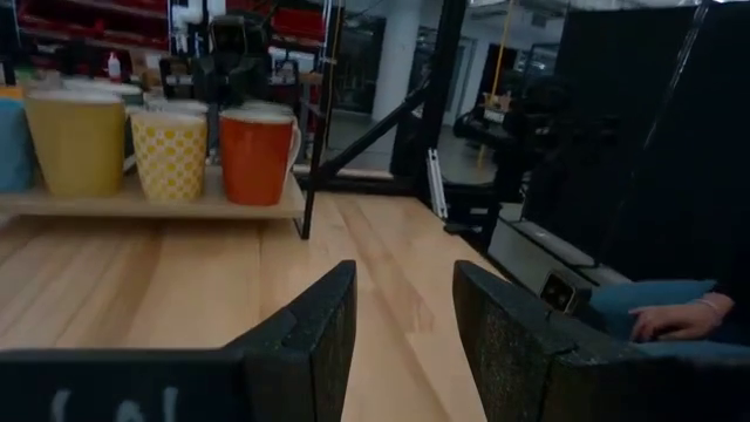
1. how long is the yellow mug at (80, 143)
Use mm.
Best guess, 125 millimeters.
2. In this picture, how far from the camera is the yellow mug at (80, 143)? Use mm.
Around 437 millimeters.
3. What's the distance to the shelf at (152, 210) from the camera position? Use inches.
18.7 inches, roughly.
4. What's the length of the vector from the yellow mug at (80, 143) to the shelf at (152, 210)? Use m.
It's about 0.107 meters.
